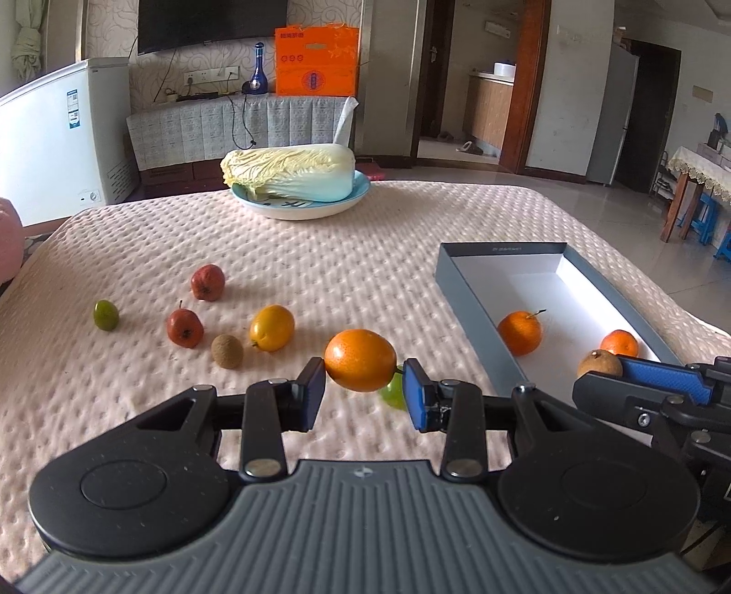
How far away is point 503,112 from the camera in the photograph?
2.635 meters

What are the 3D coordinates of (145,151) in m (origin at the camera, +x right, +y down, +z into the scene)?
(-1.171, -0.724, 1.445)

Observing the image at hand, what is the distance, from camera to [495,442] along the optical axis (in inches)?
7.88

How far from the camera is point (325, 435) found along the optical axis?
20.2 centimetres

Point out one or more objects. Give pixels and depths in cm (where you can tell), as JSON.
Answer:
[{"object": "white freezer", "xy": [60, 136]}, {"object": "small green fruit", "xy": [105, 315], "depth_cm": 24.3}, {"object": "napa cabbage", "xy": [293, 175], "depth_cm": 43.9}, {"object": "yellow-orange fruit", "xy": [272, 327], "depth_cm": 24.7}]

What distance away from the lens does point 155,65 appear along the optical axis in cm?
145.7

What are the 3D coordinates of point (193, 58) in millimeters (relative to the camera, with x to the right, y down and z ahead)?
(-1033, -1370, 1520)

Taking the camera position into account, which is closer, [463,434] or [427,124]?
[463,434]

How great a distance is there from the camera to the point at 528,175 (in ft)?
8.328

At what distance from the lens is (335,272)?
35.0 cm

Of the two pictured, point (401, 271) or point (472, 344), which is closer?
point (472, 344)

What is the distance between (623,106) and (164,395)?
151.20 inches

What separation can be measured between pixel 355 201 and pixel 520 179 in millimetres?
2470

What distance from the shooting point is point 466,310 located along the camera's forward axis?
27.8 cm

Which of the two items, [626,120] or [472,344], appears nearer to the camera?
[472,344]

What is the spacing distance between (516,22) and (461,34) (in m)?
0.743

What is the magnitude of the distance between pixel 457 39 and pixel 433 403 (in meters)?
3.800

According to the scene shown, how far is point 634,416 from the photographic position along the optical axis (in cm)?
9.2
